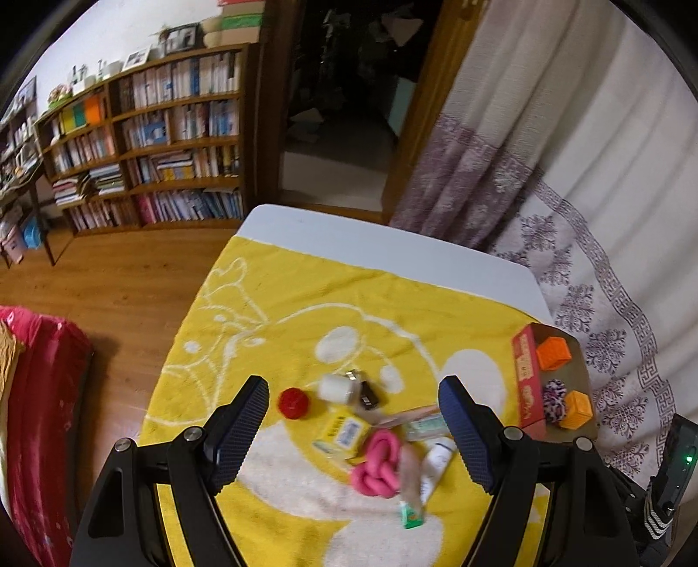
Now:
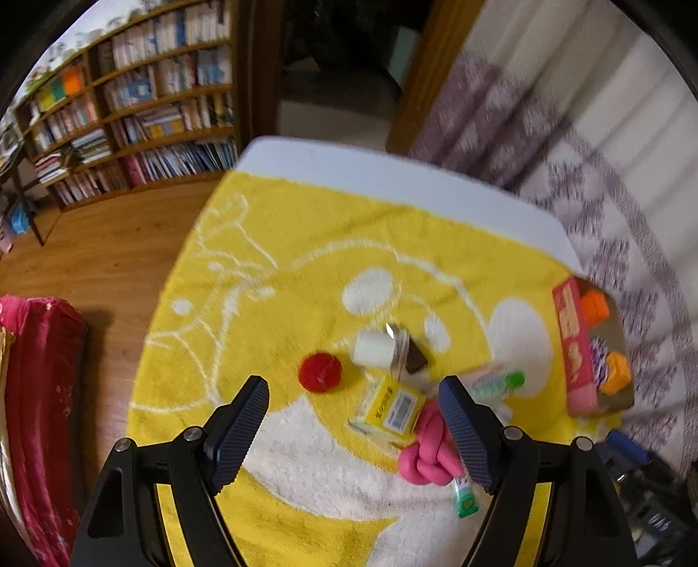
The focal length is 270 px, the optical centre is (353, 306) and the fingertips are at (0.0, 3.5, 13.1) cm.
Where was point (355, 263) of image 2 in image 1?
[328, 321]
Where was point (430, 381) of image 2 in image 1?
[381, 415]
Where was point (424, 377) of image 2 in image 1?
[377, 413]
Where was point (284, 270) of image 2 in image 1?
[272, 324]
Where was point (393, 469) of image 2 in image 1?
[347, 481]
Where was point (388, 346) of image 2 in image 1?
[345, 387]
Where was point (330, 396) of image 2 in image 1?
[300, 422]
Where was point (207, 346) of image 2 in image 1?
[210, 378]
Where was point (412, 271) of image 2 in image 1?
[375, 329]
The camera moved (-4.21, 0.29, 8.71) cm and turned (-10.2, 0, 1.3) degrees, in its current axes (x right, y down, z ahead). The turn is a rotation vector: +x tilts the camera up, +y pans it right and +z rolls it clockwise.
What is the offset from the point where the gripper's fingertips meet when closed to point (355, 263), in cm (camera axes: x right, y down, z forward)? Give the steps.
In image 1: (328, 321)
Lens distortion: small
With the camera's turn undone = (328, 321) rotated by (10.2, 0, -1.3) degrees = (328, 273)
Parallax in x = 328 − 355 = -27 px
Pixels from centre = 328 − 353 = -25 px
Depth = (focal length × move right − pixels from centre × move ahead) / parallax = (270 × (-4.21) − (-25) × 8.71) / (-27) = (-1136.7 − (-217.75)) / (-27) = -918.95 / (-27) = 34.0 cm
Right of the camera = (x − centre x) × depth / focal length = (355 − 353) × 34.0 / 270 = 0.3 cm
Down from the camera = (y − centre y) × depth / focal length = (263 − 306) × 34.0 / 270 = -5.4 cm
From the fingertips = (right, down, depth) − fingertips = (0.3, -5.4, 34.0) − (0.0, 3.5, 13.1) = (0.3, -8.9, 20.9) cm
Between the fingers? no
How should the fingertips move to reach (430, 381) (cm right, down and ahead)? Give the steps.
In image 1: (381, 415)
Lens distortion: small
With the camera's turn undone = (381, 415) rotated by (10.2, 0, -1.3) degrees = (381, 362)
Parallax in x = 381 − 430 = -49 px
Pixels from centre = 381 − 353 = 28 px
Depth = (focal length × move right − pixels from centre × move ahead) / parallax = (270 × (-4.21) − 28 × 8.71) / (-49) = (-1136.7 − 243.88) / (-49) = -1380.58 / (-49) = 28.2 cm
Right of the camera ≈ 8.6 cm
Down from the camera ≈ 8.3 cm
From the fingertips = (right, down, depth) − fingertips = (8.6, 8.3, 28.2) − (0.0, 3.5, 13.1) = (8.6, 4.8, 15.1) cm
Between the fingers? no
